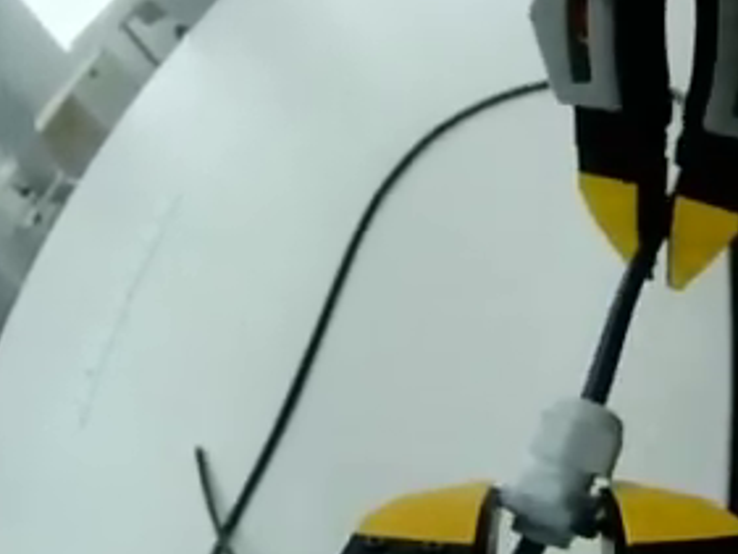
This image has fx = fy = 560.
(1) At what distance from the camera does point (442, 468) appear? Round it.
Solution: about 26 cm
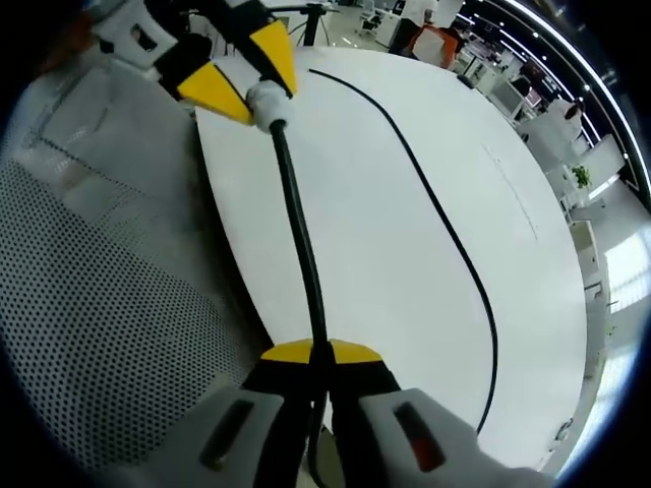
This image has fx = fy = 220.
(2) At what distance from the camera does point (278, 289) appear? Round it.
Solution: about 18 cm
